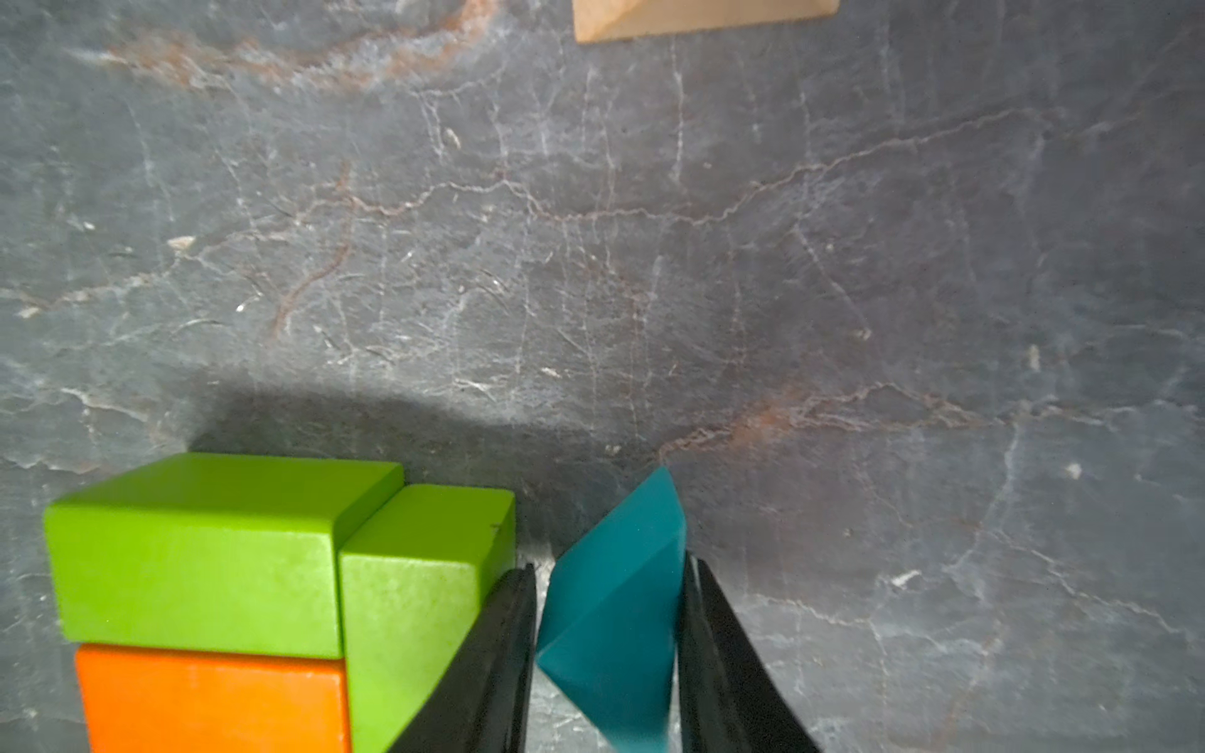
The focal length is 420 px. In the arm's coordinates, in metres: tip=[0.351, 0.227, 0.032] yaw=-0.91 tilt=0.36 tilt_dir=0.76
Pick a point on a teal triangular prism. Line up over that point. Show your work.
Teal triangular prism: pixel (613, 625)
Where the gripper would land: (616, 610)
Error right in the image: about 0.000 m
Error up in the image: about 0.003 m
Image right, in the arm's axes = (cos(yaw), sin(yaw)) = (cos(-0.91), sin(-0.91)) = (0.614, -0.790)
Image up, in the arm's axes = (-sin(yaw), cos(yaw)) = (0.790, 0.614)
Move = error right * image right + error up * image up = 0.000 * (0.614, -0.790) + 0.003 * (0.790, 0.614) = (0.002, 0.002) m
Target = tip + move = (0.351, 0.227) + (0.002, 0.002) = (0.353, 0.229) m
Length of the move = sqrt(0.002^2 + 0.002^2) = 0.003 m
Lined up before moving (within 0.02 m)? 0.003 < 0.02, so yes
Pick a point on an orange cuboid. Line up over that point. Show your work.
Orange cuboid: pixel (208, 701)
Where the gripper would land: (616, 610)
Error right in the image: about -0.089 m
Error up in the image: about -0.018 m
Image right, in the arm's axes = (cos(yaw), sin(yaw)) = (cos(-0.91), sin(-0.91)) = (0.614, -0.790)
Image up, in the arm's axes = (-sin(yaw), cos(yaw)) = (0.790, 0.614)
Move = error right * image right + error up * image up = -0.089 * (0.614, -0.790) + (-0.018) * (0.790, 0.614) = (-0.069, 0.059) m
Target = tip + move = (0.351, 0.227) + (-0.069, 0.059) = (0.282, 0.286) m
Length of the move = sqrt((-0.069)^2 + 0.059^2) = 0.091 m
Lined up before moving (within 0.02 m)? 0.091 >= 0.02, so no
